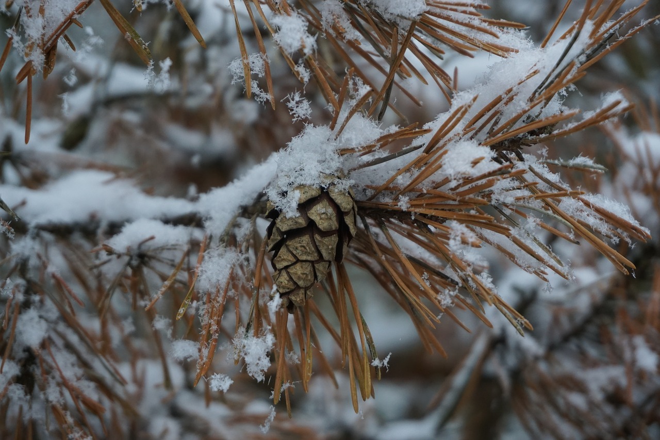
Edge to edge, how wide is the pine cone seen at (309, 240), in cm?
3 cm.

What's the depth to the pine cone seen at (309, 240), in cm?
19 cm.

